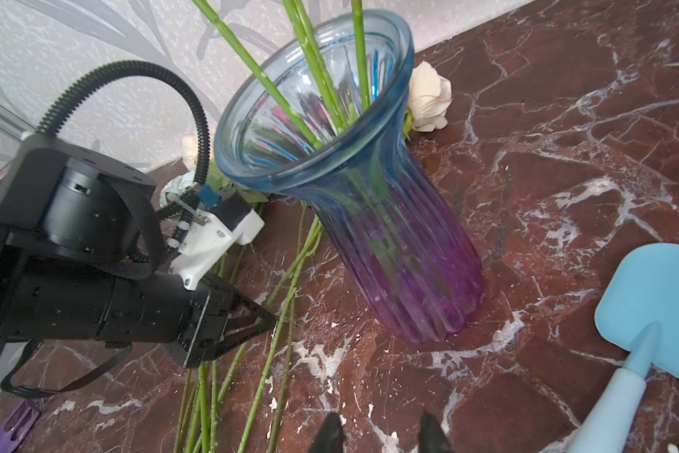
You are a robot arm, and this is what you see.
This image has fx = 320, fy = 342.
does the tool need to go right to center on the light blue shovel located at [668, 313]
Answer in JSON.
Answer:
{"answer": true}
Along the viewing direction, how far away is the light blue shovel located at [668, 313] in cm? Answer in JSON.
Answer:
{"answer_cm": 22.1}
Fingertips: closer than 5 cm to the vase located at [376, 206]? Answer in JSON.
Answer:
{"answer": false}
